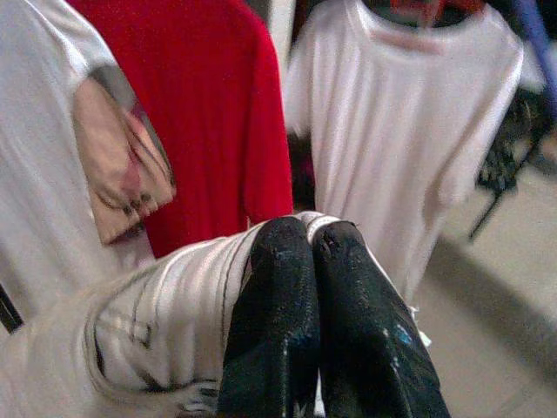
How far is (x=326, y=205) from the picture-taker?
748mm

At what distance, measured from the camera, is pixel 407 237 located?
764 mm

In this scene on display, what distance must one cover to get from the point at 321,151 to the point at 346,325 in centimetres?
62.6

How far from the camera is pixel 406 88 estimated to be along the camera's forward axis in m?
0.587

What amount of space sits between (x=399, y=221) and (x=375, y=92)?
0.917 ft

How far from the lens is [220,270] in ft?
0.342

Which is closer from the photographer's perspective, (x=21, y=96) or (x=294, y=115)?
(x=21, y=96)

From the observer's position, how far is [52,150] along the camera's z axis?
1.114ft

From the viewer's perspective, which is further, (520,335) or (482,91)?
(520,335)

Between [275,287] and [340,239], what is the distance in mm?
23

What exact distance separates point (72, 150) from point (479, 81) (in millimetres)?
574

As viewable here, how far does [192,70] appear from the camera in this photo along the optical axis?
35.7 centimetres

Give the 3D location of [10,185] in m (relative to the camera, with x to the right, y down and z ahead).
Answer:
(-0.292, -0.026, 0.379)

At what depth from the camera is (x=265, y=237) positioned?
80 millimetres

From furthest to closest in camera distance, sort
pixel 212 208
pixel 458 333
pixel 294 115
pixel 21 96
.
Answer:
1. pixel 458 333
2. pixel 294 115
3. pixel 212 208
4. pixel 21 96

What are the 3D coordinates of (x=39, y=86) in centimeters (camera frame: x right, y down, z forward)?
(-20.9, -10.6, 30.4)

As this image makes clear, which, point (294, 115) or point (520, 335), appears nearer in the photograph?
point (294, 115)

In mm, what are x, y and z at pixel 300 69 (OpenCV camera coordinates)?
(33, -239, 605)

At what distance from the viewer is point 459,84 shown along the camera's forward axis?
0.565m

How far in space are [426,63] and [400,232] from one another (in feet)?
1.135

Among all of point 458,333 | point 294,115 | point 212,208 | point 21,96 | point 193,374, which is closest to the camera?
point 193,374

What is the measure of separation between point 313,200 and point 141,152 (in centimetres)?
48.3

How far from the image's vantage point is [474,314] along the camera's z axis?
3.207 ft
